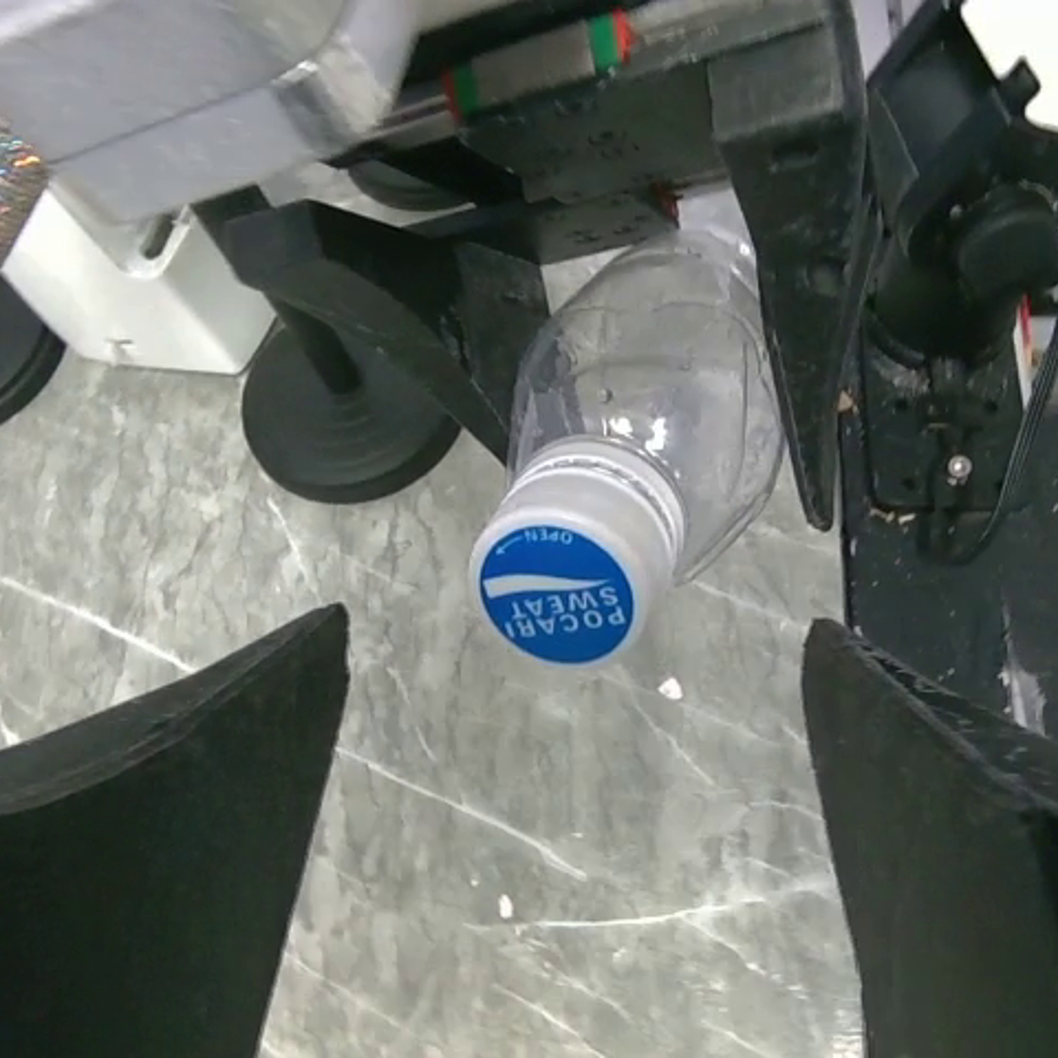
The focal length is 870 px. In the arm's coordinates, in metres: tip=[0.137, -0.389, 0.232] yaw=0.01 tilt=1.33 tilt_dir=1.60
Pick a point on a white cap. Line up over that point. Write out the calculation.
White cap: pixel (576, 556)
Going straight down, the gripper lands at: (575, 637)
Gap right in the picture ≈ 0.003 m
Gap up in the picture ≈ 0.004 m
Picture right, in the arm's axes = (cos(yaw), sin(yaw)) = (cos(0.01), sin(0.01)) = (1.000, 0.010)
Picture up, in the arm's axes = (-sin(yaw), cos(yaw)) = (-0.010, 1.000)
Move = gap right × picture right + gap up × picture up = 0.003 × (1.000, 0.010) + 0.004 × (-0.010, 1.000) = (0.003, 0.004) m
Target = tip + move = (0.137, -0.389) + (0.003, 0.004) = (0.140, -0.385) m
Distance to move = √(0.003² + 0.004²) = 0.005 m
Lined up already (within 0.02 m)? 0.005 < 0.02, so yes
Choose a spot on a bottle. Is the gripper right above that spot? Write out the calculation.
Bottle: pixel (644, 430)
Going straight down, the gripper lands at: (575, 637)
Gap right in the picture ≈ 0.012 m
Gap up in the picture ≈ 0.037 m
Picture right, in the arm's axes = (cos(yaw), sin(yaw)) = (cos(0.01), sin(0.01)) = (1.000, 0.010)
Picture up, in the arm's axes = (-sin(yaw), cos(yaw)) = (-0.010, 1.000)
Move = gap right × picture right + gap up × picture up = 0.012 × (1.000, 0.010) + 0.037 × (-0.010, 1.000) = (0.012, 0.037) m
Target = tip + move = (0.137, -0.389) + (0.012, 0.037) = (0.149, -0.352) m
Distance to move = √(0.012² + 0.037²) = 0.039 m
Lined up (within 0.02 m)? 0.039 ≥ 0.02, so no
